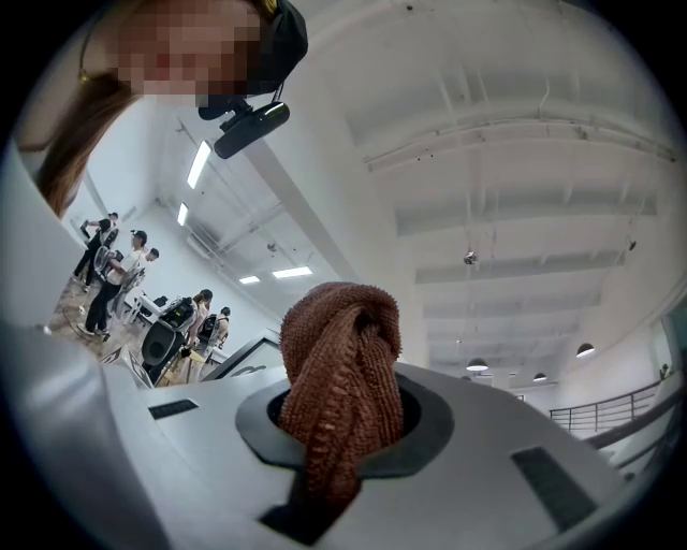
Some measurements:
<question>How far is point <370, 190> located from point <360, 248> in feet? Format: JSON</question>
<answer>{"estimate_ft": 3.1}</answer>
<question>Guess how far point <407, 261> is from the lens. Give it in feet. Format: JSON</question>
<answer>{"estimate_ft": 11.2}</answer>
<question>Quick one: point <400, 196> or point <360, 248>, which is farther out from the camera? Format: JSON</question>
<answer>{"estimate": "point <400, 196>"}</answer>
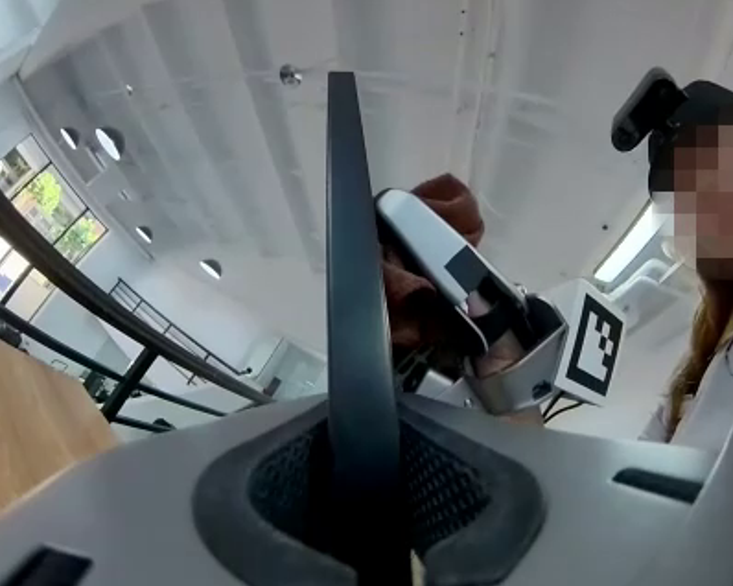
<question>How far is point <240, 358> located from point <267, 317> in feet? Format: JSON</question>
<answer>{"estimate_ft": 4.3}</answer>
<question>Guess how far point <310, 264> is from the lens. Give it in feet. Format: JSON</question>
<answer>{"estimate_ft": 19.6}</answer>
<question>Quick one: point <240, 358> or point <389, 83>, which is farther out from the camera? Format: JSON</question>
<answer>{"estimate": "point <240, 358>"}</answer>
